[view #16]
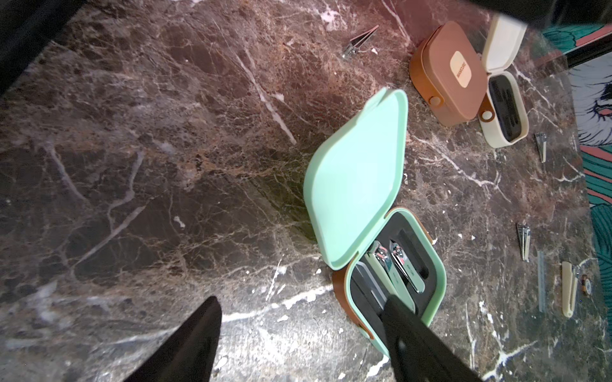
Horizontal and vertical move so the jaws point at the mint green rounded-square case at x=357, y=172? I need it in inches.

right 1.5 inches, up 1.1 inches

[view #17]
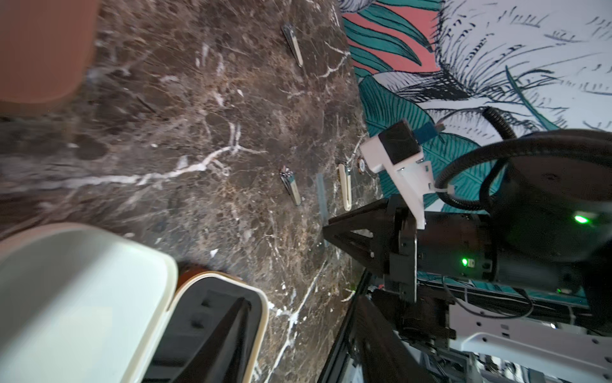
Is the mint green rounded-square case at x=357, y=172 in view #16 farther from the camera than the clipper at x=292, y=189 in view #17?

no

